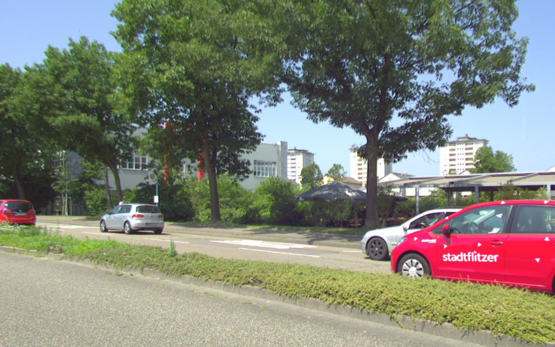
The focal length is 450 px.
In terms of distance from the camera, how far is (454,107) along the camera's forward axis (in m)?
18.1

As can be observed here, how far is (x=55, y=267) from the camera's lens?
1017cm

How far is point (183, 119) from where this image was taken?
94.4 ft

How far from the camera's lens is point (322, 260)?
11.5 meters

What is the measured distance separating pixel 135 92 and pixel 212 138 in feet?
22.1

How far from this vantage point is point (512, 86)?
708 inches

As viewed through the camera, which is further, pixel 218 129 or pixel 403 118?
pixel 218 129

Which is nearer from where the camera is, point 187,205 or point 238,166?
point 238,166

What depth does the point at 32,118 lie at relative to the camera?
33.8 meters

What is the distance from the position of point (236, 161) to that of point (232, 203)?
16.8 m

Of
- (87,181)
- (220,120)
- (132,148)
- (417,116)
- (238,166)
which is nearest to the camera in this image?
(417,116)

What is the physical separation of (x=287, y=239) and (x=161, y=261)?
10.4 metres

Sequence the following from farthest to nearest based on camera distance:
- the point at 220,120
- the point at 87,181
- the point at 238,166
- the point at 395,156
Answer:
the point at 87,181, the point at 238,166, the point at 220,120, the point at 395,156

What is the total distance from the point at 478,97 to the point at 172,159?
2031 cm

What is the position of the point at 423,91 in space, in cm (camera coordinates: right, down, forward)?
(594, -322, 1809)

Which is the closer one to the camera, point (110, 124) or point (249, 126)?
point (249, 126)

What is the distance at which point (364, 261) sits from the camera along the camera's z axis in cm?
1150

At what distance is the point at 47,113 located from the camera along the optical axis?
33.5m

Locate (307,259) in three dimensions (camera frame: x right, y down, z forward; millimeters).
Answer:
(818, 2202, 11873)

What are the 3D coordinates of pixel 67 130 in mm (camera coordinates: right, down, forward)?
(-14685, -2919, 33243)

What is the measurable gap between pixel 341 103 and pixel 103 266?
13.6 meters

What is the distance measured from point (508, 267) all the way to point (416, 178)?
2879 cm

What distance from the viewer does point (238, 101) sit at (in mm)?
30123
